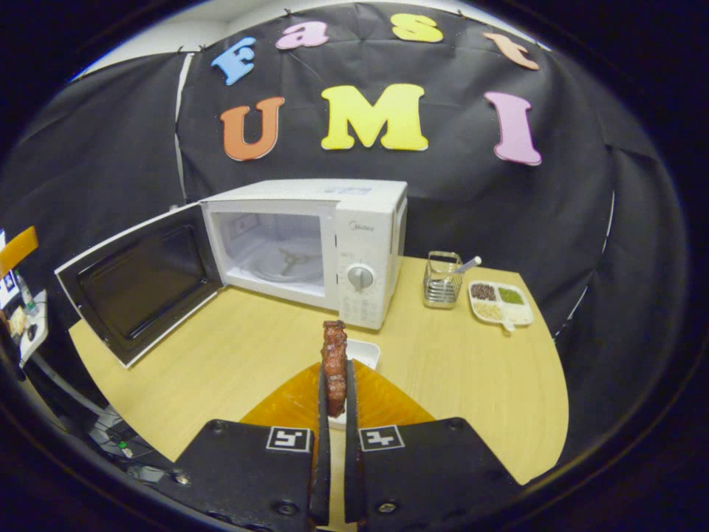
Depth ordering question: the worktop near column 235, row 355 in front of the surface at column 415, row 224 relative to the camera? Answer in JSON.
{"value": true}
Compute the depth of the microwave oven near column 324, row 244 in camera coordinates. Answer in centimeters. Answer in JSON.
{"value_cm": 39.8}
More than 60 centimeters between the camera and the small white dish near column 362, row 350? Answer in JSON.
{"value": false}
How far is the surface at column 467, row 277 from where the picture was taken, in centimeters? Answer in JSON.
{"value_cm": 60.7}
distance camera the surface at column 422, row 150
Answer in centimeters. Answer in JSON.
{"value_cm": 62.6}
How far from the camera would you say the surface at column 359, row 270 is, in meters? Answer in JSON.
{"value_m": 0.359}
